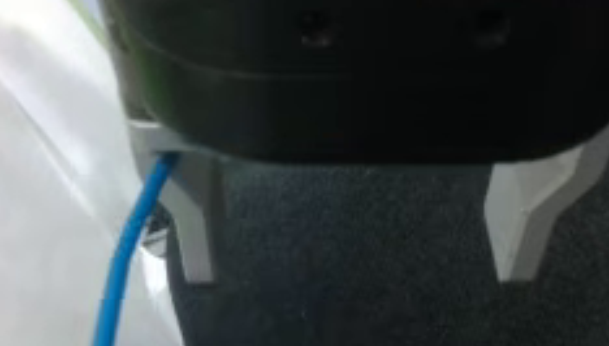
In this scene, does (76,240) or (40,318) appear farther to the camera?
(76,240)

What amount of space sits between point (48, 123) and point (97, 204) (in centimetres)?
8.6

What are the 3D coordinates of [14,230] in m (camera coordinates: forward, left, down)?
(0.546, 0.201, 0.040)

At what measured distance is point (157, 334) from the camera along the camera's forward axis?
688mm

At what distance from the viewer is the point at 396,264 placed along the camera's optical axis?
67.4cm

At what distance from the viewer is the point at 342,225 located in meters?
0.71

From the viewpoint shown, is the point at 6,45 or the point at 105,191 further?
the point at 105,191

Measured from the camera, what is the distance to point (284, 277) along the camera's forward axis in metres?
0.71

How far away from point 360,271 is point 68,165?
264mm

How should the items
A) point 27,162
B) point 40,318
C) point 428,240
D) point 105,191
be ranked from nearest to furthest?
1. point 40,318
2. point 27,162
3. point 428,240
4. point 105,191

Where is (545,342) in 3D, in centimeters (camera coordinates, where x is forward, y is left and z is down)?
(59.1, -18.1, 12.7)

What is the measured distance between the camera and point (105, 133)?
74.5 centimetres

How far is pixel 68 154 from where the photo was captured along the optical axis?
669 mm

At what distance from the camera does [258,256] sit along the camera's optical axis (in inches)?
28.74

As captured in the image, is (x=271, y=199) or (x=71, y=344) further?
(x=271, y=199)

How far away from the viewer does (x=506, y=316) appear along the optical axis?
2.018 ft

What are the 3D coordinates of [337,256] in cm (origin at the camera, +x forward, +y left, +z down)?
(69.9, -2.9, 7.4)

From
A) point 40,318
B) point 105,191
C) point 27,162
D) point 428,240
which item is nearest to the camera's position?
point 40,318

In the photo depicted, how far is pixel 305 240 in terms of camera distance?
2.356 feet

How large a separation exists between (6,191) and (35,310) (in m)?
0.09

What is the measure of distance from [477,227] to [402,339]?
0.11 m

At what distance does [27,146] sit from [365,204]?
290mm
